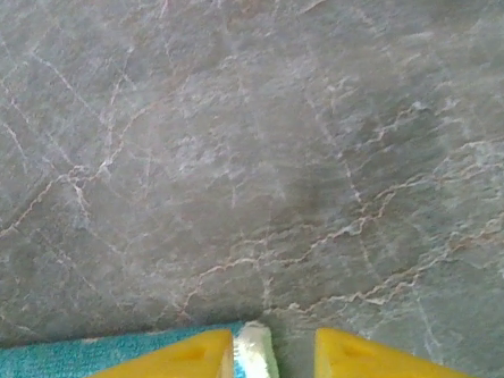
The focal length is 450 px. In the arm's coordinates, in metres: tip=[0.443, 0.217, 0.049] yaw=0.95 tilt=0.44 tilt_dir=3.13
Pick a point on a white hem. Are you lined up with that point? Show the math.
White hem: at (259, 351)
Spot straight below the gripper: (301, 303)
Gap right in the picture ≈ -0.009 m
Gap up in the picture ≈ -0.013 m
Picture right, in the arm's axes = (cos(yaw), sin(yaw)) = (cos(0.95), sin(0.95)) = (0.582, 0.813)
Picture up, in the arm's axes = (-sin(yaw), cos(yaw)) = (-0.813, 0.582)
Move = gap right × picture right + gap up × picture up = -0.009 × (0.582, 0.813) + (-0.013) × (-0.813, 0.582) = (0.005, -0.015) m
Target = tip + move = (0.443, 0.217) + (0.005, -0.015) = (0.448, 0.202) m
Length of the move = √(0.005² + (-0.015)²) = 0.016 m
Lined up (within 0.02 m)? 0.016 < 0.02, so yes
